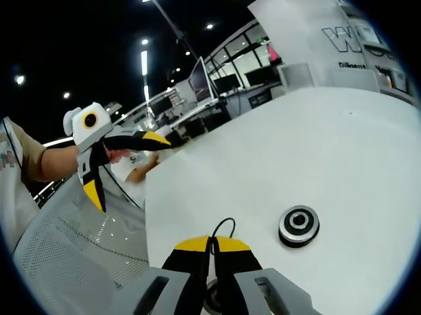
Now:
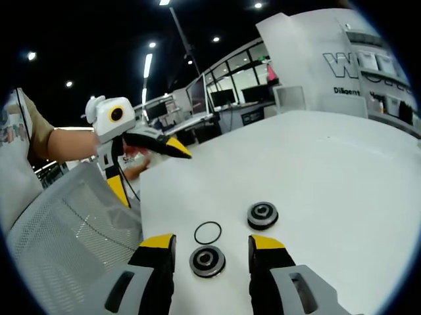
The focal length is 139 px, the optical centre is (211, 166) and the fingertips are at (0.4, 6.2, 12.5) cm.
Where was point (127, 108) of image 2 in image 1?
[100, 112]
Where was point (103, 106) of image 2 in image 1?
[77, 115]
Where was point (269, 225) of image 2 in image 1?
[307, 241]
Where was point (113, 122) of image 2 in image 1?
[88, 129]
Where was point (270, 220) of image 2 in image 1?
[310, 235]
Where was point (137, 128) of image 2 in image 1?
[115, 131]
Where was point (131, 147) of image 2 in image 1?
[114, 151]
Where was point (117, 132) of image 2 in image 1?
[94, 138]
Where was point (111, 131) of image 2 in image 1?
[88, 138]
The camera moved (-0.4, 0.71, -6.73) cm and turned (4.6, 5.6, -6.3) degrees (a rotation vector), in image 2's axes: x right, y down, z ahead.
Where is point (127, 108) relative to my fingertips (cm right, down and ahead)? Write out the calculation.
Match in image 1: (100, 112)
Lens distortion: too large to triangulate
Depth ≈ 18.6 cm
Right of the camera ≈ -14.0 cm
Down from the camera ≈ -9.7 cm
From the fingertips = (right, down, depth) - fingertips = (-14.0, -9.7, 18.6) - (0.4, 6.2, 12.5) = (-14.4, -15.9, 6.1) cm
Between the fingers? no
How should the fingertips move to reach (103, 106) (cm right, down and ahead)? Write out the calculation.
Match in image 1: (77, 115)
Lens distortion: too large to triangulate
Depth ≈ 15.1 cm
Right of the camera ≈ -16.7 cm
Down from the camera ≈ -9.3 cm
From the fingertips = (right, down, depth) - fingertips = (-16.7, -9.3, 15.1) - (0.4, 6.2, 12.5) = (-17.1, -15.5, 2.6) cm
Between the fingers? no
